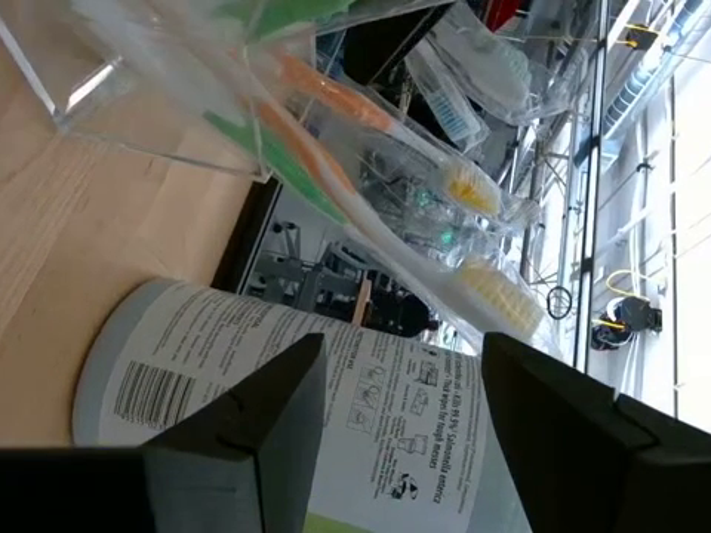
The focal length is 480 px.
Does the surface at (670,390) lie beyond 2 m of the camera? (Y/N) Y
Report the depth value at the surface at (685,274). Roughly 396.5 cm
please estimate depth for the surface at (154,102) Roughly 22.3 cm
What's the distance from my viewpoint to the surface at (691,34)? Roughly 424.2 cm
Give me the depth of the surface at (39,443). Roughly 19.9 cm
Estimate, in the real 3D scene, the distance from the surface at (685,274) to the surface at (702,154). Roughly 103.6 cm
